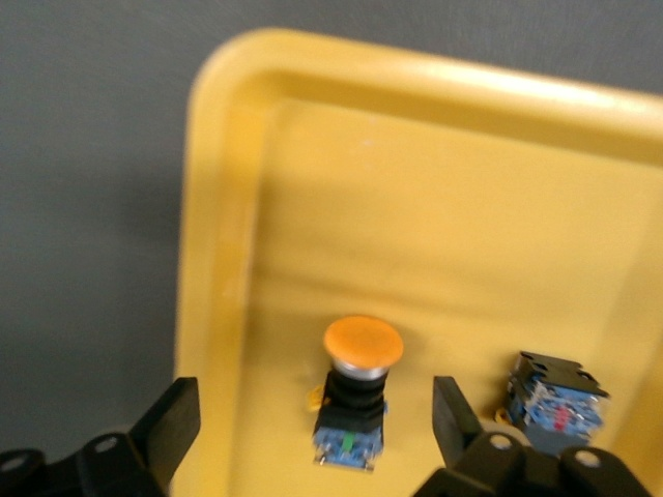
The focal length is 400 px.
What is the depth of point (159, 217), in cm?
21.4
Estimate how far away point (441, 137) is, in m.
0.185
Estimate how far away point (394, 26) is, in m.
0.176
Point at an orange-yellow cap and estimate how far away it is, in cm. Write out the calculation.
Pixel: (365, 342)
Edges: (323, 342), (402, 342)
Size in pixels = 402 - 323 = 79 px
True size: about 3.8 cm
Distance = focal length * true size / size in pixels = 400 * 3.8 / 79 = 19.2 cm
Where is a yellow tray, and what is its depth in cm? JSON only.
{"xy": [472, 206], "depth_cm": 19.3}
